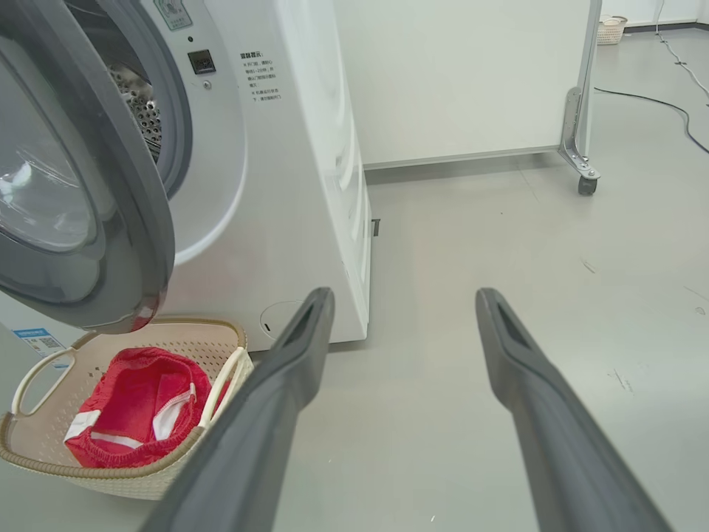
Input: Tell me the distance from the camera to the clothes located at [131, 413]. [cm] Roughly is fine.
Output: That's 46 cm.
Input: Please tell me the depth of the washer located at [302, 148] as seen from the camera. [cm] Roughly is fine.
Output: About 40 cm.
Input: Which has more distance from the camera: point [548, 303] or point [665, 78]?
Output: The farther one is point [665, 78].
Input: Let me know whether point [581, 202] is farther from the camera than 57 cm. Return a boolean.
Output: true
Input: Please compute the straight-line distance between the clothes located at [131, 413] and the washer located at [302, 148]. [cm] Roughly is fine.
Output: Close to 38 cm.
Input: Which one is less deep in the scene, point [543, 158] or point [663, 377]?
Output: Looks like point [663, 377].
